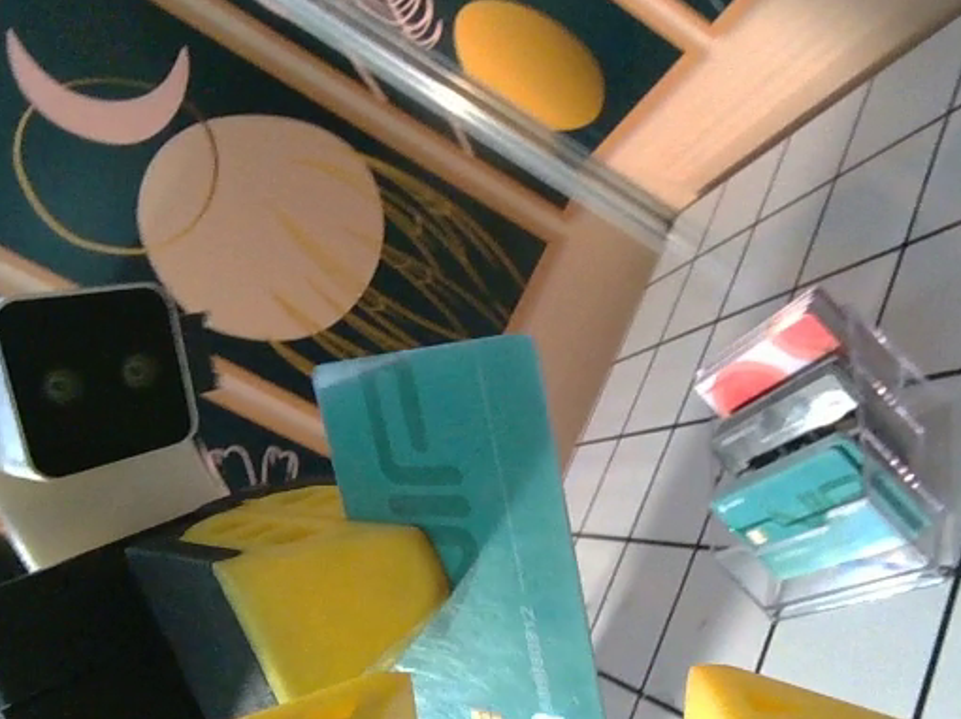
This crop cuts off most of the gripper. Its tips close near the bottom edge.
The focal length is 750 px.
(1) in gripper frame, up/down to the teal credit card at pixel (x=438, y=430)? Answer in centimeters. Number only. Count down as positive.
Solution: -1.5
(2) Operator check: the teal credit card at pixel (x=438, y=430) left or right of TCP?
Solution: left
(3) Determine if the end effector, advanced 2 centimetres along its pointing direction, would still be short of the teal credit card at pixel (x=438, y=430). Return a boolean.
Solution: True
